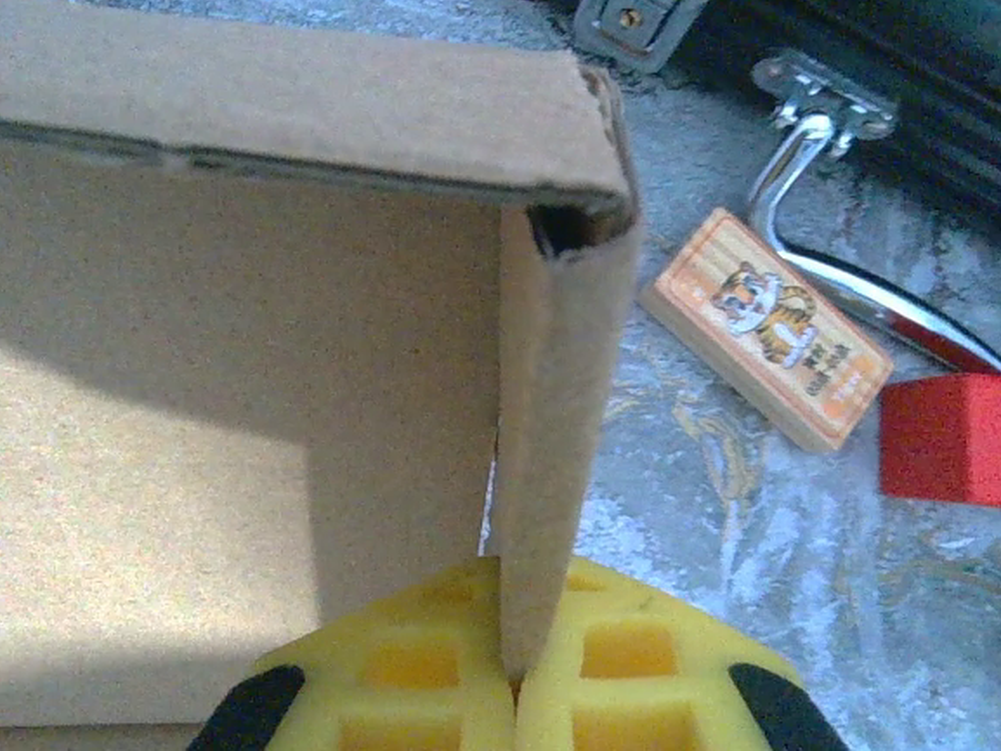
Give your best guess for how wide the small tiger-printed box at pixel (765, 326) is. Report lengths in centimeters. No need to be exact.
3 centimeters

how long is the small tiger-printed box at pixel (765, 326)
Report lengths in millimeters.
60 millimeters

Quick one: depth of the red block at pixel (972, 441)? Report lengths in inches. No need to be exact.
6 inches

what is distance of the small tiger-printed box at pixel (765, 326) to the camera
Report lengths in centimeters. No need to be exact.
16 centimeters

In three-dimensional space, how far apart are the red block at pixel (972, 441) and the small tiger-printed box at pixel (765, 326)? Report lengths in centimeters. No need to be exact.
5 centimeters

